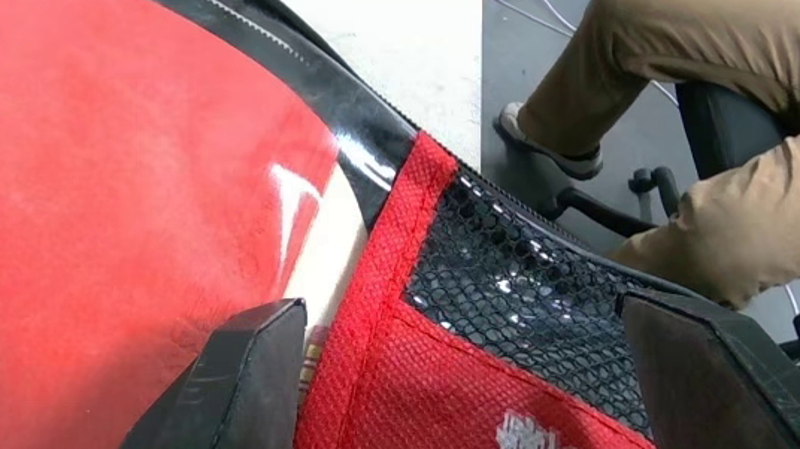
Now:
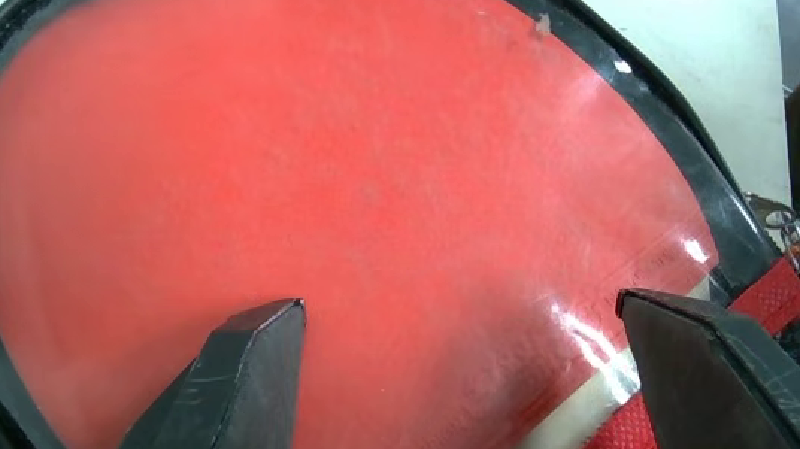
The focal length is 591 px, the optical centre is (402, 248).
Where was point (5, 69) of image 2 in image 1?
out of view
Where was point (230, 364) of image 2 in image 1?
on the gripper
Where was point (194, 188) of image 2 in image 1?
out of view
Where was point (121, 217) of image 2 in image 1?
out of view
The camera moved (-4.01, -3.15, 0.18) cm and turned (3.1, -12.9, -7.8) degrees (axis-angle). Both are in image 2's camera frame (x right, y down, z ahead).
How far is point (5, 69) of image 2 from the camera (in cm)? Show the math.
Match in image 1: out of view, so can't triangulate
Depth ≈ 11.5 cm
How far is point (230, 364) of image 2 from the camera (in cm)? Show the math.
Match in image 1: it moves with the camera, so can't triangulate
Depth ≈ 7.4 cm
